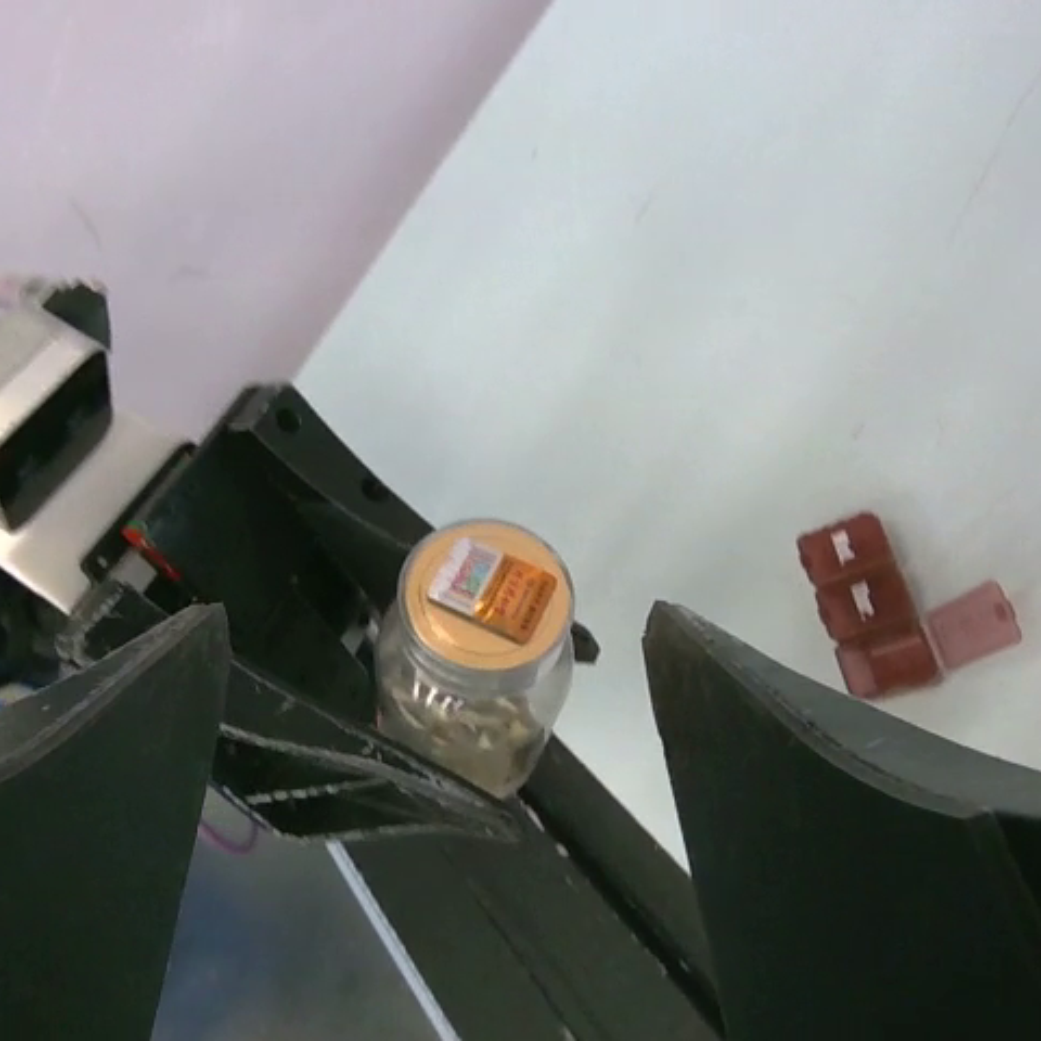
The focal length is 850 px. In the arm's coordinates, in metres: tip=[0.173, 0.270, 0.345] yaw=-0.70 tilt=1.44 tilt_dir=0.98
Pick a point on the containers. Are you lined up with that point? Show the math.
Containers: at (862, 610)
Spot straight below the gripper: (901, 844)
Error right in the image ≈ 0.014 m (as if seen from straight overhead; perspective puts the point's pixel left of the landing spot)
Error up in the image ≈ 0.100 m
Image right, in the arm's axes = (cos(yaw), sin(yaw)) = (cos(-0.70), sin(-0.70)) = (0.765, -0.644)
Image up, in the arm's axes = (-sin(yaw), cos(yaw)) = (0.644, 0.765)
Move = error right * image right + error up * image up = 0.014 * (0.765, -0.644) + 0.100 * (0.644, 0.765) = (0.075, 0.067) m
New position = tip + move = (0.173, 0.270) + (0.075, 0.067) = (0.248, 0.337) m
Distance to move = sqrt(0.075^2 + 0.067^2) = 0.101 m
Lined up (within 0.02 m)? 0.101 >= 0.02, so no
